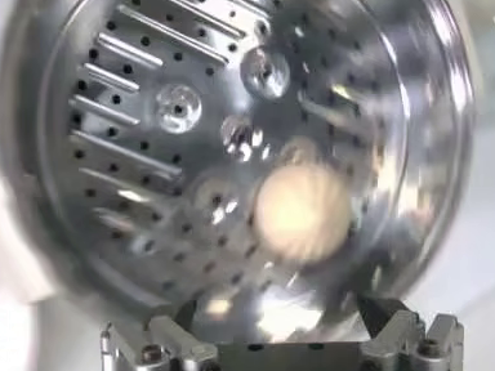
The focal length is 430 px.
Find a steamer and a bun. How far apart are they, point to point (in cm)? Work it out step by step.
Steamer: pixel (148, 125), depth ≈ 30.7 cm
Bun: pixel (303, 213), depth ≈ 28.9 cm
Gap across the image ≈ 12.7 cm
Depth gap = 30.7 − 28.9 = 1.8 cm
Straight-line distance = √(gap across the image² + depth gap²) = √(12.7² + 1.8²) = 12.8 cm
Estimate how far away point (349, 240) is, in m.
0.321
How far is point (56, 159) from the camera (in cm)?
29.4
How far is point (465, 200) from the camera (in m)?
0.563
